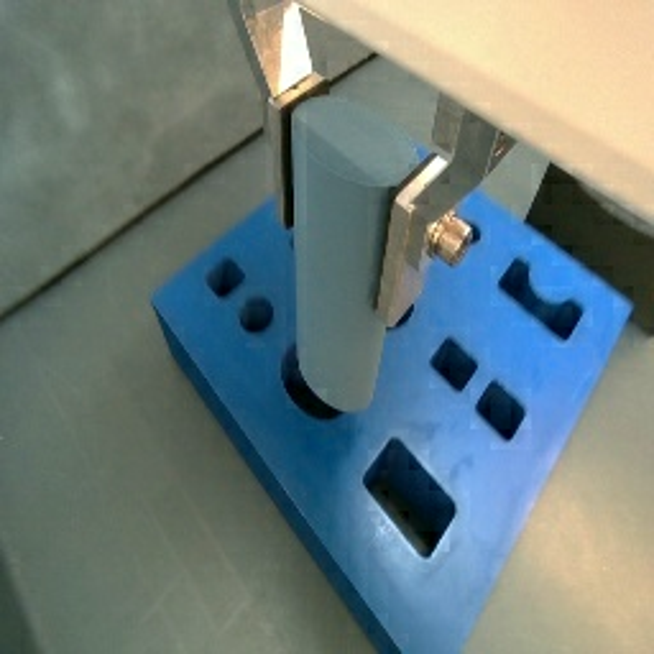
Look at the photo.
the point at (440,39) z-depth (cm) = 6.9
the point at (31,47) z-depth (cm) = 30.7
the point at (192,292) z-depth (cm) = 26.2
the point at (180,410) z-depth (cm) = 27.8
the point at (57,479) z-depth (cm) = 25.5
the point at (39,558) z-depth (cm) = 23.4
